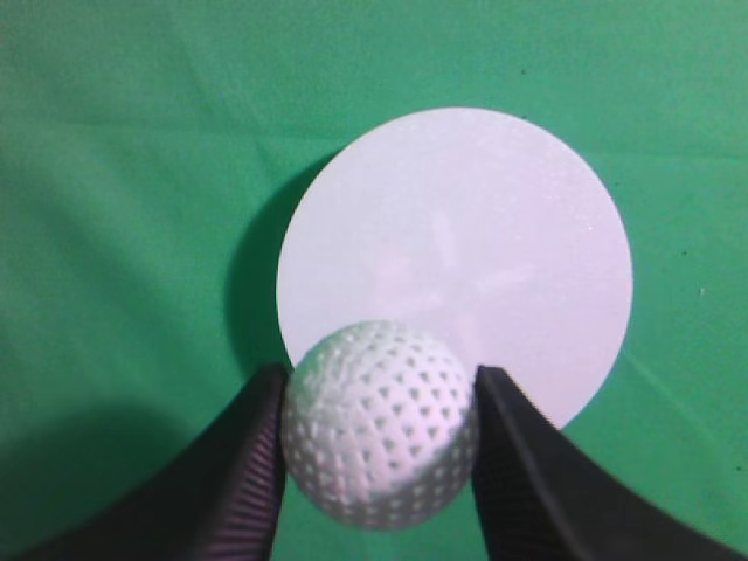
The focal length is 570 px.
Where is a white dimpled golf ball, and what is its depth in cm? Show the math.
Position in the image: (381, 424)
Edges: (379, 320), (379, 530)
Size in the image = 530 - 320 = 210 px
Physical size ≈ 3.7 cm
Distance from the camera = focal length × physical size / size in the image = 570 × 3.7 / 210 = 10.0 cm
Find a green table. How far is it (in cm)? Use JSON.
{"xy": [105, 177], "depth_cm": 20.7}
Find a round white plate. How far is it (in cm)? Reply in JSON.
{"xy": [469, 234], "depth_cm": 19.3}
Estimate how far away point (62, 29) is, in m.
0.206
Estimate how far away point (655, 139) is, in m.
0.196
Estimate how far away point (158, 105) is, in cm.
20.5
